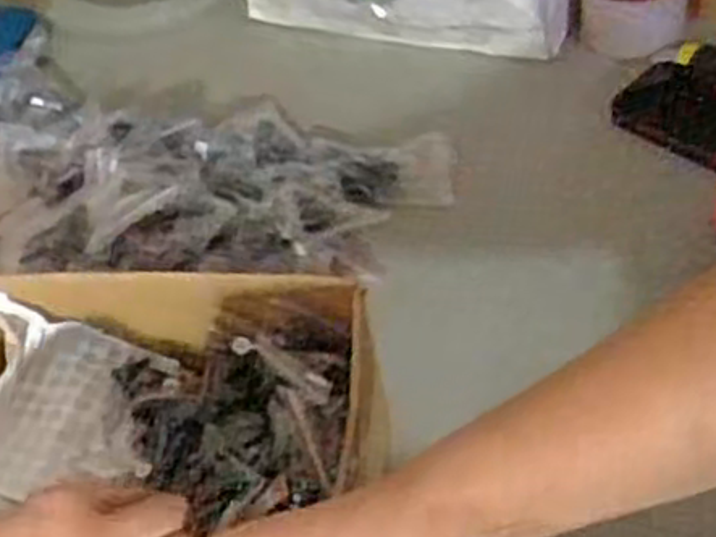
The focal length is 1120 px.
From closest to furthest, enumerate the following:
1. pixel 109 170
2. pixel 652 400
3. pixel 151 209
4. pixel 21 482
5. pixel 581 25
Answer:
1. pixel 652 400
2. pixel 21 482
3. pixel 151 209
4. pixel 109 170
5. pixel 581 25

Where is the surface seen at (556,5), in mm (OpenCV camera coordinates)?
(170, -224, 946)

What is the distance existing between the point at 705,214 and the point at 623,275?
3.04 inches

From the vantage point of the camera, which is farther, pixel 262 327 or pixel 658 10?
pixel 658 10

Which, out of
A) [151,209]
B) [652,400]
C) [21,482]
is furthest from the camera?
[151,209]

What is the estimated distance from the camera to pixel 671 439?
0.450 metres

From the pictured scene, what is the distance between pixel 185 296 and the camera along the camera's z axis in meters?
0.667

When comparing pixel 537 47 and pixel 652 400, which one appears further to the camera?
pixel 537 47

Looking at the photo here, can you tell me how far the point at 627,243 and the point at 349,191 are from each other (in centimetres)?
21.6

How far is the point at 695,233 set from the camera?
81.9 centimetres

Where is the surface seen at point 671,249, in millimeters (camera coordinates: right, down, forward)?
(233, -14, 820)

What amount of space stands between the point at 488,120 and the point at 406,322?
246 millimetres

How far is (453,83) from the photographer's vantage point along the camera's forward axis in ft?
3.235

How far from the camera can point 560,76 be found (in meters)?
0.966

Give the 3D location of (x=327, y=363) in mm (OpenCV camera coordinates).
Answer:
(-17, 54, 640)

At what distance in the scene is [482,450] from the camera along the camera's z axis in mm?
432

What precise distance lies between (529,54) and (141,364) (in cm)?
47.9

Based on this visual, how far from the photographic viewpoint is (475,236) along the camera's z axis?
2.742 feet

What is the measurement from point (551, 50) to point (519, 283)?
0.261 meters

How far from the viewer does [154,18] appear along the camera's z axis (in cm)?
111.3

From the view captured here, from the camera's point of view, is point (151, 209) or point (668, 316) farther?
point (151, 209)

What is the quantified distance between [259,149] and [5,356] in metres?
0.301

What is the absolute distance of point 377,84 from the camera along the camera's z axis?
1.013m
